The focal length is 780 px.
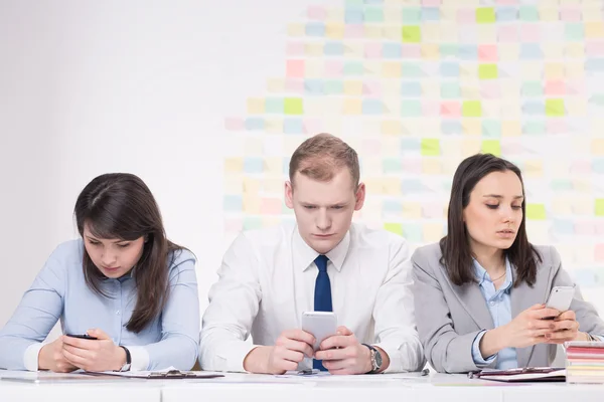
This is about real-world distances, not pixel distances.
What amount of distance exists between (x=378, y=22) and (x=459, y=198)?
178 centimetres

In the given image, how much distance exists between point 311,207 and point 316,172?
12cm

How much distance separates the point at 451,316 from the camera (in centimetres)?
256

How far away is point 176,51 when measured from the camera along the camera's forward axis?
409cm

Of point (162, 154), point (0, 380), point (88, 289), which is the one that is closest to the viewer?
point (0, 380)

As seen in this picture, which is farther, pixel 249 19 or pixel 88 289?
pixel 249 19

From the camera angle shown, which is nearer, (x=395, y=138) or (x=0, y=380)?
(x=0, y=380)

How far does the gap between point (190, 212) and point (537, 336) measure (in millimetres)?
2227

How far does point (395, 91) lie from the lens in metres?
4.11

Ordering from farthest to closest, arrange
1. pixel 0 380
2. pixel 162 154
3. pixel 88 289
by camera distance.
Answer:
pixel 162 154, pixel 88 289, pixel 0 380

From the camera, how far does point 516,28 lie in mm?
4109

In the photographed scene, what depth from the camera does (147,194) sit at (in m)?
2.58

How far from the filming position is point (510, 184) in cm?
260

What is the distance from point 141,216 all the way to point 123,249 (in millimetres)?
120

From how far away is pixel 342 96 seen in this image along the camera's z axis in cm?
409

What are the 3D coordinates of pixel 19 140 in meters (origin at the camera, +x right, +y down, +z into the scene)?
(-1.47, -0.32, 4.07)

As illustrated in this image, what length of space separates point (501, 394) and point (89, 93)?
308 centimetres

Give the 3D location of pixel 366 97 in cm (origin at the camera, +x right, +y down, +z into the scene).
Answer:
(34, -54, 409)

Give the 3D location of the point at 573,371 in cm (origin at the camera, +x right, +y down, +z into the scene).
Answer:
(59, 37, 172)

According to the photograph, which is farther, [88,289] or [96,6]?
[96,6]

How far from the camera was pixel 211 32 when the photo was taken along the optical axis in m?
4.09

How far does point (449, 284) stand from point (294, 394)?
1.15 meters

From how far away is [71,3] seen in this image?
4117 mm
